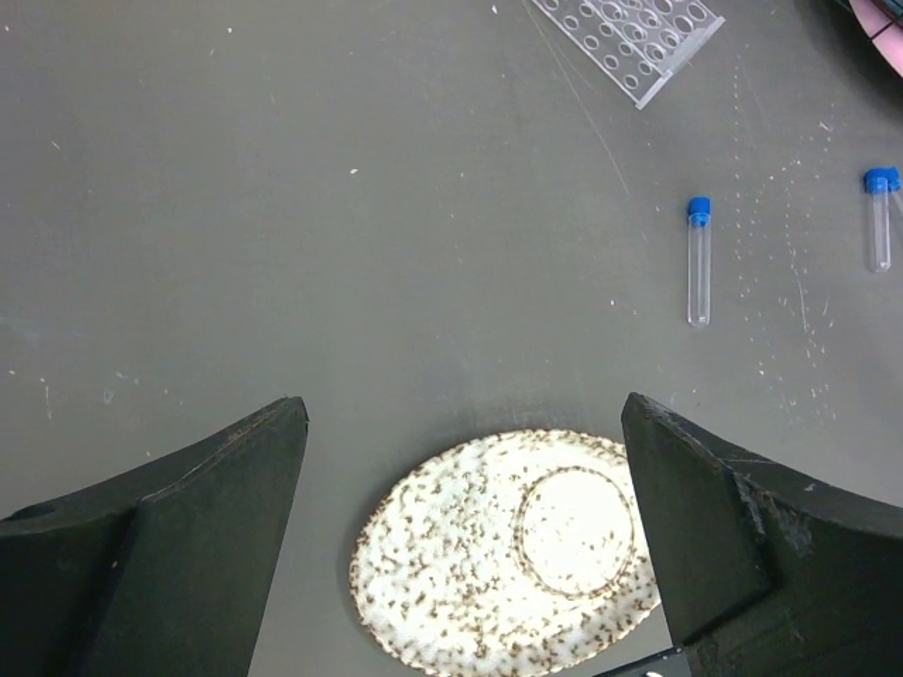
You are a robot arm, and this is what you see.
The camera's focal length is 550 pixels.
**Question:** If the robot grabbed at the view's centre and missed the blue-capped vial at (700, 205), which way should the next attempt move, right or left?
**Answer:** right

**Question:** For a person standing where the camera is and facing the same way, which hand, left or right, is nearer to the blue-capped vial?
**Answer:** right

